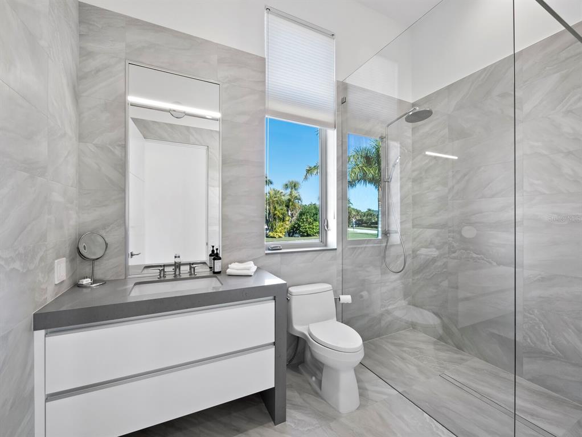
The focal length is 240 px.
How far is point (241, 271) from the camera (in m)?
1.78
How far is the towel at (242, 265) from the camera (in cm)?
180.5
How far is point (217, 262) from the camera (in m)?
1.77
